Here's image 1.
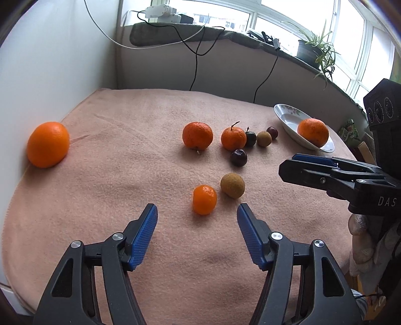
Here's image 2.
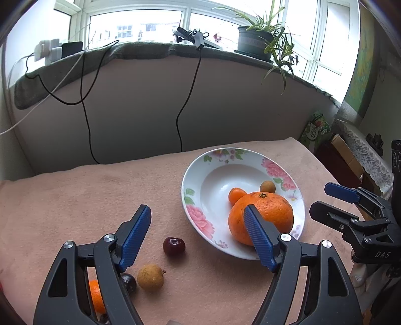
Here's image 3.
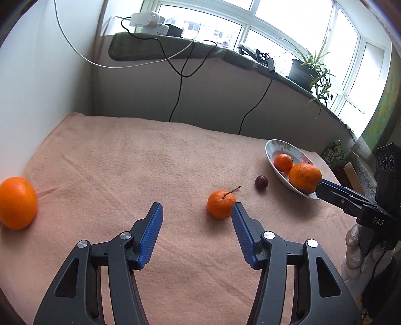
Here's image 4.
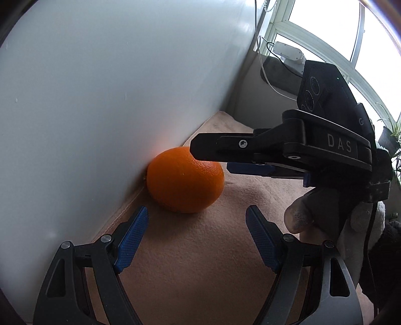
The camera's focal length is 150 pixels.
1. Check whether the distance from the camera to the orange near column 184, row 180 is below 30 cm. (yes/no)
yes
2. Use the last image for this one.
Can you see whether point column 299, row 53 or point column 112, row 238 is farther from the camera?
point column 299, row 53
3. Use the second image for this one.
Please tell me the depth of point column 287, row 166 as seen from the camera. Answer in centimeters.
approximately 29.4 cm
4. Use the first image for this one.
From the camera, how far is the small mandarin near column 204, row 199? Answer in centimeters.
approximately 13.7 cm
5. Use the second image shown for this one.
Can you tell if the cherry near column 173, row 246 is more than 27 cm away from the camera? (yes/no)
no
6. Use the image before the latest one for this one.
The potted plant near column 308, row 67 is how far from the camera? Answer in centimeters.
approximately 38.5 cm
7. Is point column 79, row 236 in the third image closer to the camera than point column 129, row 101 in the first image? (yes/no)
yes
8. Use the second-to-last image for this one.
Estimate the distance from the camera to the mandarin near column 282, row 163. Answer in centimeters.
approximately 26.9 cm
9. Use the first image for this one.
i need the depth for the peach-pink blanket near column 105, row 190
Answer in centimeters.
approximately 14.4 cm
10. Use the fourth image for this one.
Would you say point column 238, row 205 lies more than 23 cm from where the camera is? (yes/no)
no
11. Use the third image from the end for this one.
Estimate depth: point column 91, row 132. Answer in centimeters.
approximately 30.0 cm
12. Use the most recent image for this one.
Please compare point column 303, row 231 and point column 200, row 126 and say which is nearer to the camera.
point column 303, row 231
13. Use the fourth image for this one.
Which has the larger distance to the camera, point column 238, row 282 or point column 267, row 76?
point column 267, row 76
